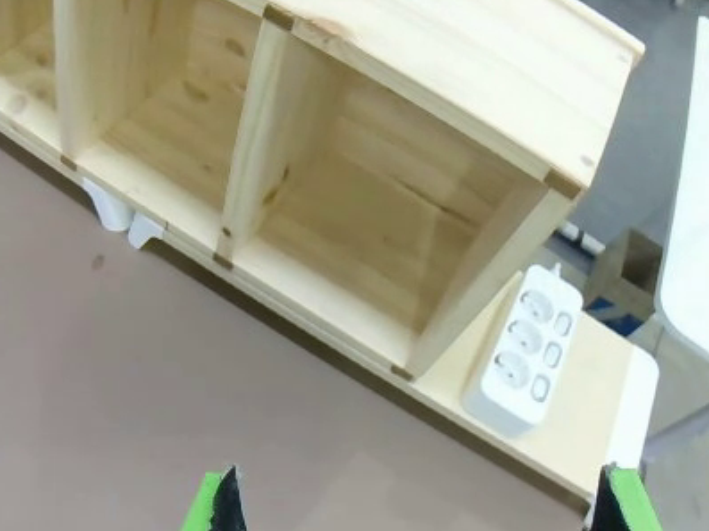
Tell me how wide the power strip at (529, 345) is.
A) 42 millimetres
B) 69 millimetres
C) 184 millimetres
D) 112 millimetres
B)
